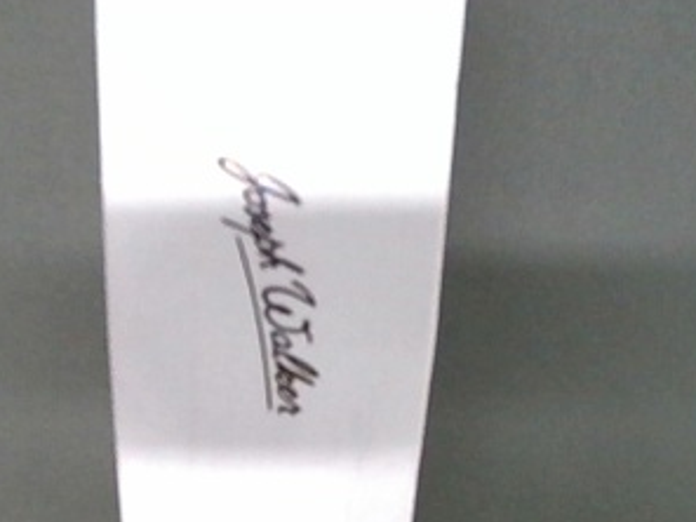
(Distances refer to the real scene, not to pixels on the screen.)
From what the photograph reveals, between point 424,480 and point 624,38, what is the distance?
10.1cm

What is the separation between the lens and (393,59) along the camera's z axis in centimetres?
10.1

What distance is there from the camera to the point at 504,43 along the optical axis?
0.180 metres

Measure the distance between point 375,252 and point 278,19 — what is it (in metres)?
0.028

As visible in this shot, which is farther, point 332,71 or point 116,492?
point 116,492

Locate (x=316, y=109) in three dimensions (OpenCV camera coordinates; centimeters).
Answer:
(-0.4, -1.7, 10.2)

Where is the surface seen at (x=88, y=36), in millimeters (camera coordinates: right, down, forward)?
(-50, -43, 179)

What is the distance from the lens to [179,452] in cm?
11.5

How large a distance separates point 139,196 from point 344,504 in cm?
4.7

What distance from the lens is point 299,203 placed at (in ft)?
0.346

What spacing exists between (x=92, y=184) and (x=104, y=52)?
8.7cm

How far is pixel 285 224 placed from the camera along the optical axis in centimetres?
10.6

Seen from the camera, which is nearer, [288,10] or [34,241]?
[288,10]

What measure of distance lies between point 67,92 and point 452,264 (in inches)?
3.34

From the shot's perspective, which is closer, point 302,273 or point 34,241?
point 302,273

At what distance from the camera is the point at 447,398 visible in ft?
0.650

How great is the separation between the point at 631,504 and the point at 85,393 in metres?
0.125

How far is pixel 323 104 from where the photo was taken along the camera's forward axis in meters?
0.102

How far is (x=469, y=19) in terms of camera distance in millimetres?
179

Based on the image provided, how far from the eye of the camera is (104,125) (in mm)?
105

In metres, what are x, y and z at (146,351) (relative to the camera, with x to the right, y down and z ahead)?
(-0.025, 0.011, 0.112)
